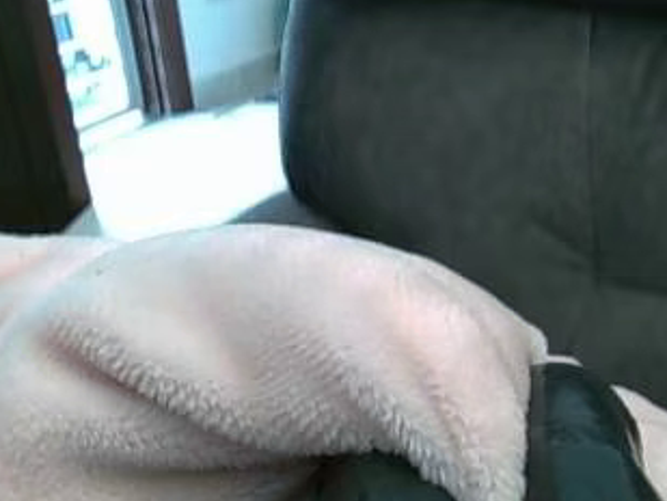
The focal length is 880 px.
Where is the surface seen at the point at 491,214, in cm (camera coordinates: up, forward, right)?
(2.7, 65.3, 11.9)

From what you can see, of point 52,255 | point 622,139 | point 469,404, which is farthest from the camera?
point 622,139

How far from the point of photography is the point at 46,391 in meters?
0.084

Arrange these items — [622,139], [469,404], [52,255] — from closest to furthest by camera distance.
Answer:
[469,404], [52,255], [622,139]

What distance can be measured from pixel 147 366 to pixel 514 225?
58.7 centimetres

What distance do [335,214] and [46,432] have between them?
660mm

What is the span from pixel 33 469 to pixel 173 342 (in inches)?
0.71

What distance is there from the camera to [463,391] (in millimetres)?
73

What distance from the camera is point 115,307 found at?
8.7cm

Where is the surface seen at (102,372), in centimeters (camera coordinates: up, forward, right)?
(-1.2, 8.4, -2.2)

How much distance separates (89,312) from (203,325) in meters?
0.013

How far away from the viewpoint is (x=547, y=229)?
2.094 ft

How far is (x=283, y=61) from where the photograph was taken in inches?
31.49

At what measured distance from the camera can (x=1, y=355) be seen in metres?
0.091

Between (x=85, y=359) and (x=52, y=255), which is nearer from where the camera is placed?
(x=85, y=359)

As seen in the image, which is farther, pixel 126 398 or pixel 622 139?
pixel 622 139

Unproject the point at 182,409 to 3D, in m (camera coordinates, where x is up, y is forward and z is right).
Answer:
(-0.014, 0.077, -0.013)

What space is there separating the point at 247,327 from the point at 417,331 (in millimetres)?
16

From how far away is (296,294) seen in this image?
0.080 meters

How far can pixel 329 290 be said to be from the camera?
0.080 m

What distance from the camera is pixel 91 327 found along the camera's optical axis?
0.281ft

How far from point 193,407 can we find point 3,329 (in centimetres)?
3.1
